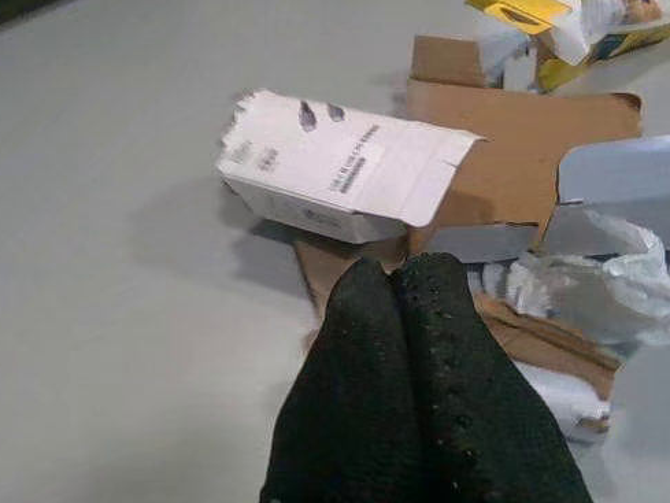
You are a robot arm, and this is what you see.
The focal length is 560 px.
From where the picture was taken, the spot at pixel (91, 307) is about 24.7 cm away.
The spot at pixel (137, 485) appears at a camera distance of 18.1 cm.
The estimated depth of the spot at pixel (247, 439) from the camera is 18.9 cm.
Out of the spot at pixel (607, 492) and the spot at pixel (269, 195), closest to the camera is the spot at pixel (607, 492).
The straight-line distance between the spot at pixel (137, 485) and the spot at pixel (91, 307) is 9.4 cm.
